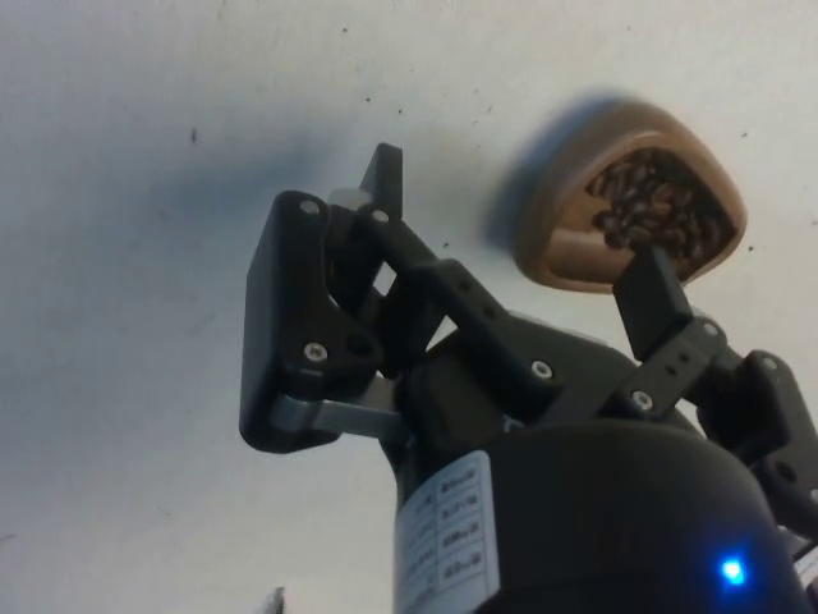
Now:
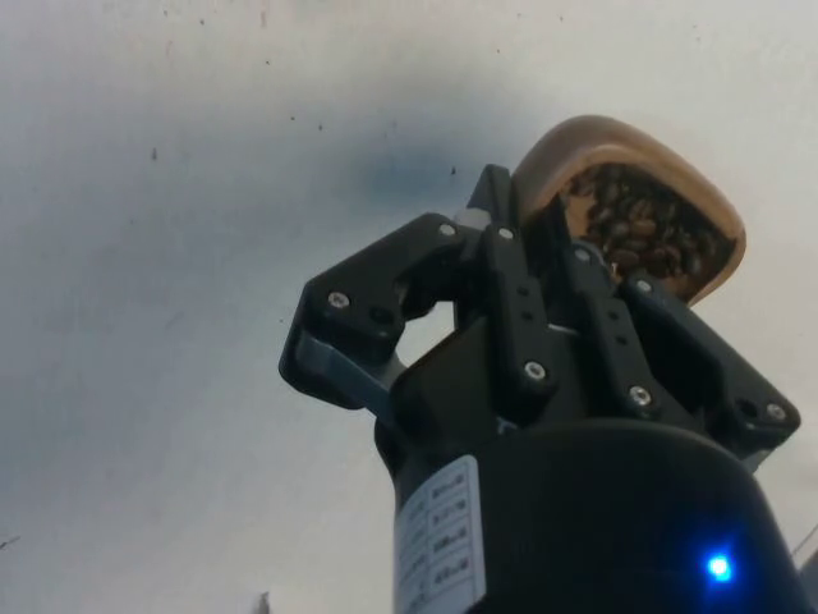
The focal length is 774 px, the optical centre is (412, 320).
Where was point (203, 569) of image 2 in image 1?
[217, 565]
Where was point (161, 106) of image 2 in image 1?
[205, 77]
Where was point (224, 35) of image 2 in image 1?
out of view
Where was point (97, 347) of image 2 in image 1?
[111, 347]
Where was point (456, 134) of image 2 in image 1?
[562, 125]
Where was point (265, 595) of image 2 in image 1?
[280, 590]
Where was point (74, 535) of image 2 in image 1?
[77, 532]
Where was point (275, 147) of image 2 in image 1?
[342, 132]
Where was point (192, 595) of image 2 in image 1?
[203, 588]
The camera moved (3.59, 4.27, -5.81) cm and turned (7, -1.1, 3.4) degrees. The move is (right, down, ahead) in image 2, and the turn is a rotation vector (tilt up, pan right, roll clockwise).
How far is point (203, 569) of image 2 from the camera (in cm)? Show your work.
In image 1: (217, 565)
Lens distortion: small
Corrected for the turn = (217, 565) rotated by (-7, 1.1, -3.4) degrees = (242, 684)
Parallax in y = 684 - 569 = 115 px
Pixels from centre = 684 - 320 = 364 px
Depth = (focal length × move down - pixels from centre × move ahead) / parallax = (774 × 4.27 - 364 × (-5.81)) / 115 = (3304.98 - (-2114.84)) / 115 = 5419.82 / 115 = 47.1 cm
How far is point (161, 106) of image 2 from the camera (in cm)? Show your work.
In image 1: (205, 77)
Lens distortion: small
Corrected for the turn = (205, 77) rotated by (-7, 1.1, -3.4) degrees = (216, 190)
Parallax in y = 190 - 106 = 84 px
Pixels from centre = 190 - 320 = -130 px
Depth = (focal length × move down - pixels from centre × move ahead) / parallax = (774 × 4.27 - (-130) × (-5.81)) / 84 = (3304.98 - 755.3) / 84 = 2549.68 / 84 = 30.4 cm
